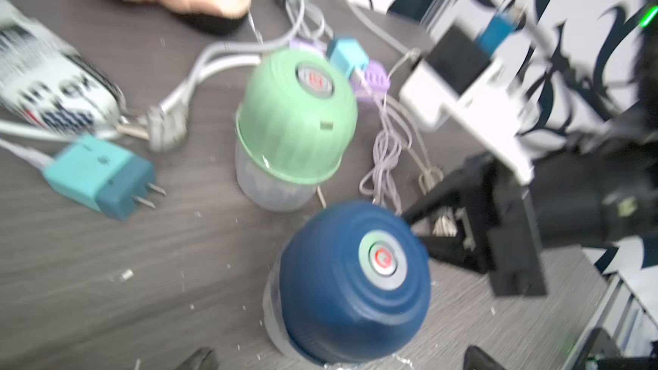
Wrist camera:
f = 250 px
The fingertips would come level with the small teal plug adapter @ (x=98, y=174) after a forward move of 100mm.
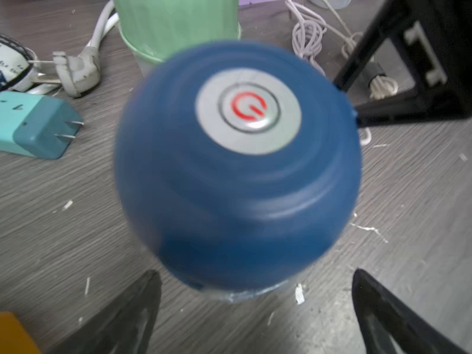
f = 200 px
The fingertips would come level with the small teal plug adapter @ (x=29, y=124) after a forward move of 75mm.
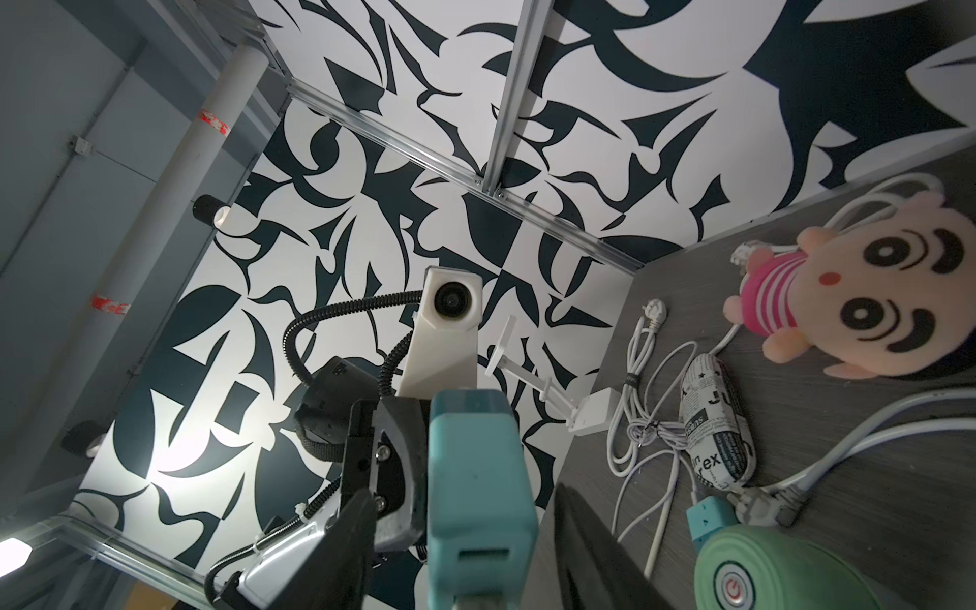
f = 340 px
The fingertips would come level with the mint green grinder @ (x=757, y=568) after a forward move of 58mm.
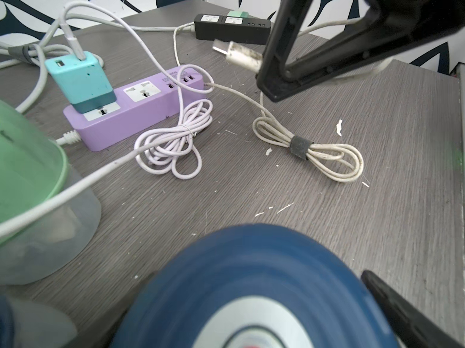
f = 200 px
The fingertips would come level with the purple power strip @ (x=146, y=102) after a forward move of 185mm.
